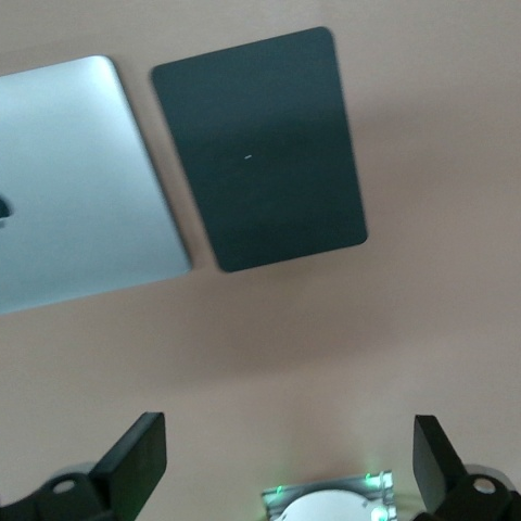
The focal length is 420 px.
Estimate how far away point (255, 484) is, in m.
0.62
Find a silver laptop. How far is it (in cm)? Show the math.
Position in the image: (68, 216)
Endpoints: (31, 70), (79, 296)
Size in pixels = √((79 − 31)² + (296 − 70)²) = 231 px
Actual size ≈ 21.7 cm
Depth = focal length × actual size / size in pixels = 420 × 21.7 / 231 = 39.5 cm
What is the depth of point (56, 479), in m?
0.11
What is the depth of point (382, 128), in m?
0.40
